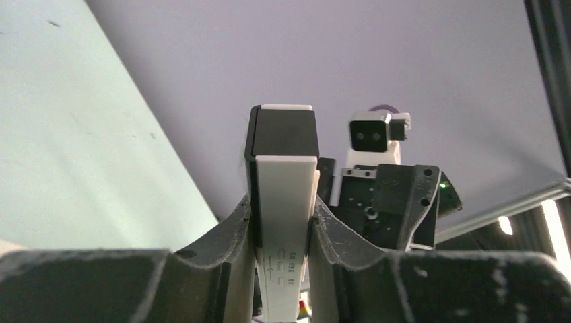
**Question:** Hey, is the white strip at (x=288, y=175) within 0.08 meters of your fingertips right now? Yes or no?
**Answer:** yes

